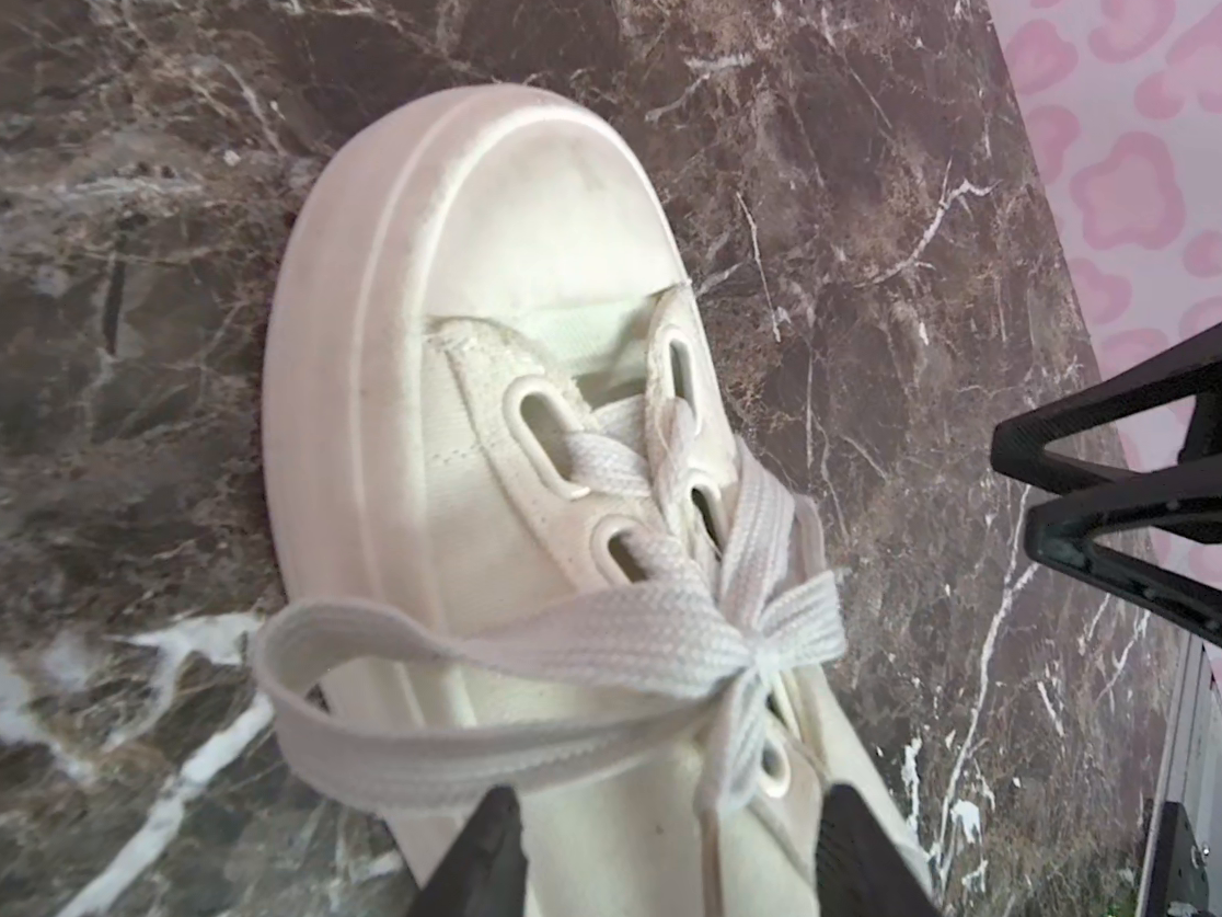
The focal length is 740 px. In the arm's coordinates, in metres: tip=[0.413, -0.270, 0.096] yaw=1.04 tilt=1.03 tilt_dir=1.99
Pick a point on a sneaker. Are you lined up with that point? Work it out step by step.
Sneaker: at (560, 622)
Where the gripper would land, going straight down: (570, 812)
Gap right in the image ≈ -0.004 m
Gap up in the image ≈ 0.026 m
Image right, in the arm's axes = (cos(yaw), sin(yaw)) = (cos(1.04), sin(1.04)) = (0.506, 0.862)
Image up, in the arm's axes = (-sin(yaw), cos(yaw)) = (-0.862, 0.506)
Move = gap right × image right + gap up × image up = -0.004 × (0.506, 0.862) + 0.026 × (-0.862, 0.506) = (-0.024, 0.010) m
Goal = tip + move = (0.413, -0.270) + (-0.024, 0.010) = (0.389, -0.260) m
Length of the move = √((-0.024)² + 0.010²) = 0.026 m
Lined up (within 0.02 m)? 0.026 ≥ 0.02, so no
